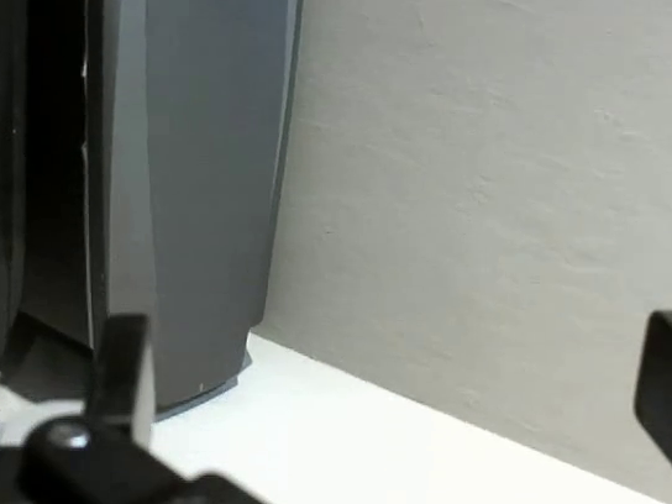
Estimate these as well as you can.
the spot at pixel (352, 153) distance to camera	89cm
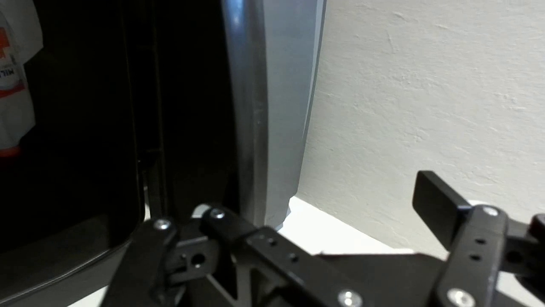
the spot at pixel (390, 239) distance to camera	58cm
